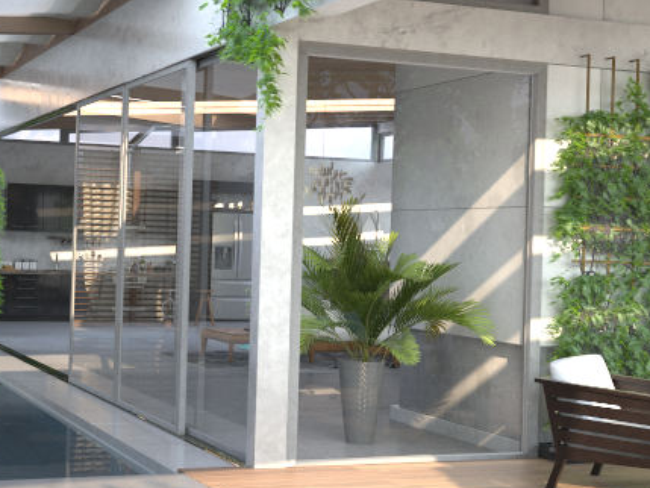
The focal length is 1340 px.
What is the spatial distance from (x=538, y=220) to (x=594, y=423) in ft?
6.01

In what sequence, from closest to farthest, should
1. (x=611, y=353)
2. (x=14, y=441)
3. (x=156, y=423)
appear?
(x=611, y=353)
(x=14, y=441)
(x=156, y=423)

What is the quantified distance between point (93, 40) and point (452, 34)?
15.8 ft

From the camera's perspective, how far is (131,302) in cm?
1105

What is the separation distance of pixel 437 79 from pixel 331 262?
1411 millimetres

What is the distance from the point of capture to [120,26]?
38.0ft

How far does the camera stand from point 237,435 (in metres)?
8.83

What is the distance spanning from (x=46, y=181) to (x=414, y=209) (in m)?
15.2

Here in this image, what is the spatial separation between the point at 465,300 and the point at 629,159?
1.47m

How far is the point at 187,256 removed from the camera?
9721 millimetres

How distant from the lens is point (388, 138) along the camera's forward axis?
864cm

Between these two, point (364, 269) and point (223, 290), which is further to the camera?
point (223, 290)

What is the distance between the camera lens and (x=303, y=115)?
27.5ft

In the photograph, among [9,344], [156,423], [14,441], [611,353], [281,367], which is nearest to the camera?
[281,367]

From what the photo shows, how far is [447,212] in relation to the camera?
8.82m

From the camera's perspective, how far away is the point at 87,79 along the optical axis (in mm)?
12676

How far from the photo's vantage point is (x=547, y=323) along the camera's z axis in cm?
910

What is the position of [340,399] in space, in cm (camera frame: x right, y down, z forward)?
(10, 98, 853)

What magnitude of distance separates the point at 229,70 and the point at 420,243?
5.87 feet

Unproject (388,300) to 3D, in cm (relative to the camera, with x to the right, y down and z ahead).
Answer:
(41, 37, 865)

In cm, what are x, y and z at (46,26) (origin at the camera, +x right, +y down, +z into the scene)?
(-275, -215, 1320)

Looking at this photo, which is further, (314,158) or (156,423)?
(156,423)

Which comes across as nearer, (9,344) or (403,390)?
(403,390)
